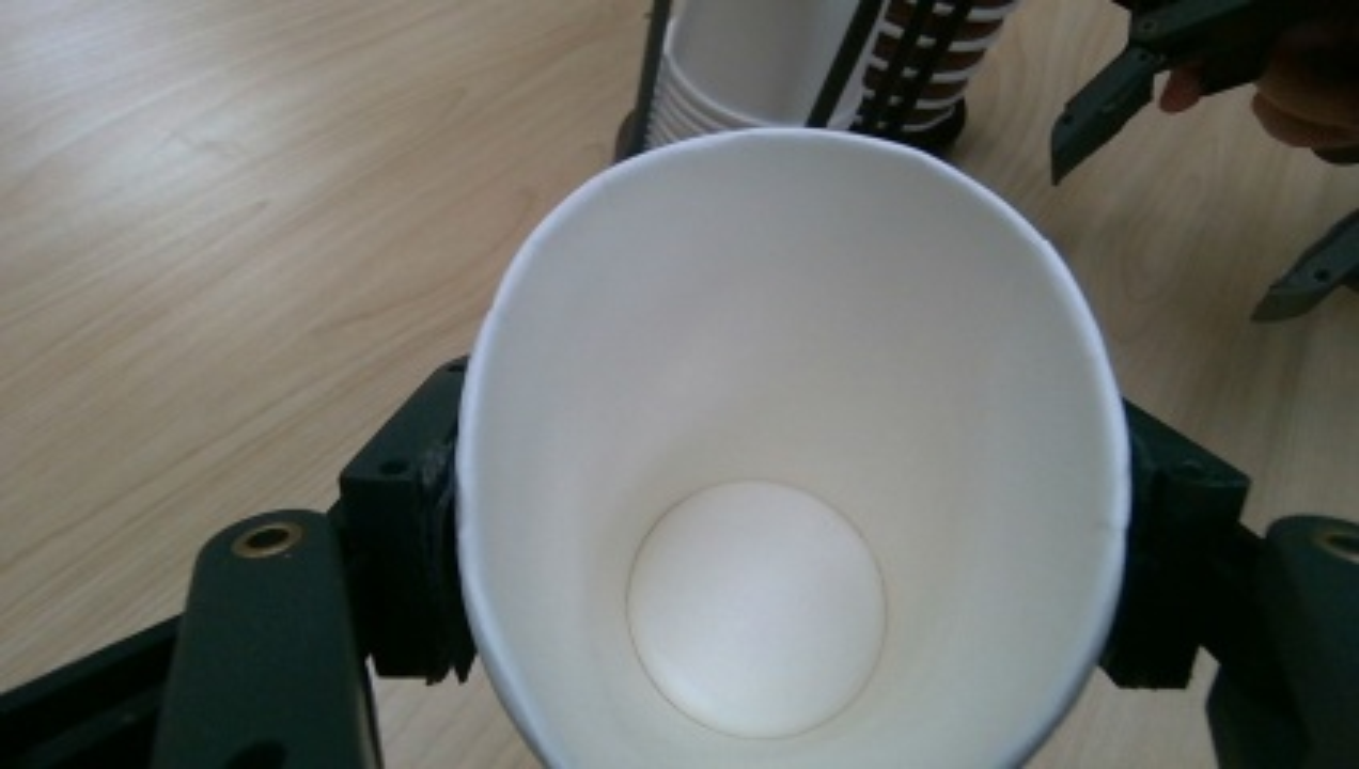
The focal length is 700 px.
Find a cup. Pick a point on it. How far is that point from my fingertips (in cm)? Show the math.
Where the fingertips would meet: at (741, 396), depth ~ 11.2 cm
Cup: at (793, 466), depth ~ 12.6 cm
Forward = object depth - fingertip depth = 12.6 - 11.2 = 1.4 cm
Right of the fingertips ~ 1.1 cm
Down from the fingertips ~ 1.3 cm
Total distance = sqrt(forward**2 + right**2 + down**2) = sqrt(1.4**2 + 1.1**2 + 1.3**2) = 2.2 cm
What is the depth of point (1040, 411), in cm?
8.0
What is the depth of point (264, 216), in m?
0.24
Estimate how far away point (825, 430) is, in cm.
11.3
